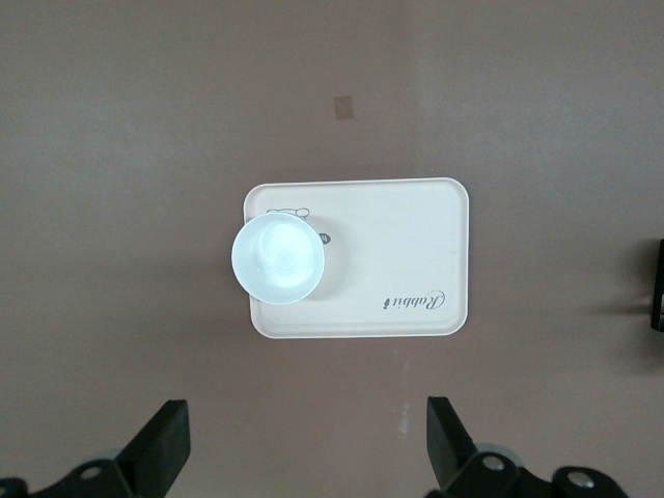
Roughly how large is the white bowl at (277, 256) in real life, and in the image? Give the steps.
Real span ≈ 11.8 cm
Edges: (231, 258), (324, 258)
Span in the image = 324 - 231 = 93 px
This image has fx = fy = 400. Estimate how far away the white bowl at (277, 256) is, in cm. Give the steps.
Distance from the camera = focal length × real span / span in the image = 400 × 11.8 / 93 = 50.8 cm
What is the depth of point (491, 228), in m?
0.549
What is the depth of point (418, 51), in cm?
51.9
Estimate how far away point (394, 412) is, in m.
0.595
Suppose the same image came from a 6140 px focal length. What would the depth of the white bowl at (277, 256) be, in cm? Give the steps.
Distance from the camera = focal length × real span / span in the image = 6140 × 11.8 / 93 = 779.1 cm
